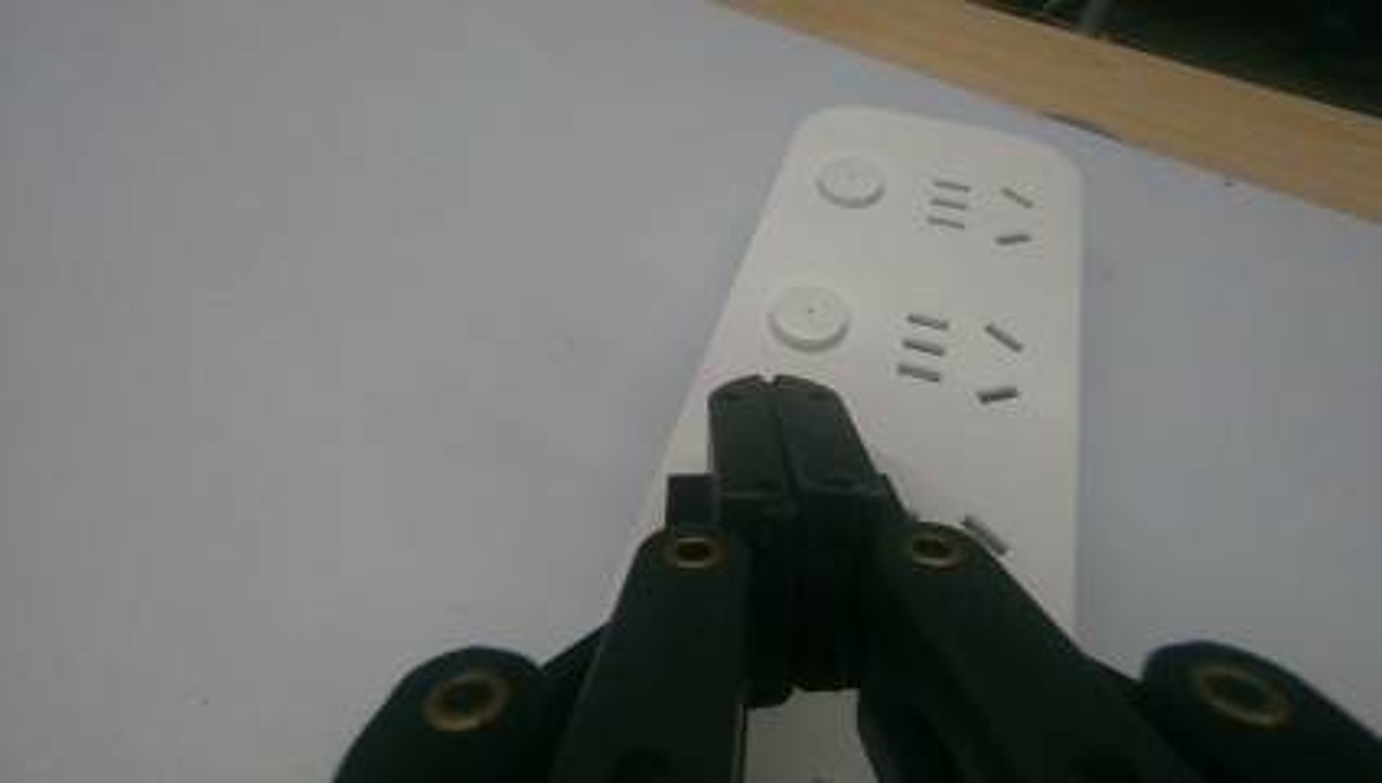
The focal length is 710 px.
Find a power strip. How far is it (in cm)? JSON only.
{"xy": [904, 298], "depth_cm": 14.0}
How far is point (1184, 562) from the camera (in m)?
0.14
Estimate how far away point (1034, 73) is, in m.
0.26
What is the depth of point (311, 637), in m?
0.13
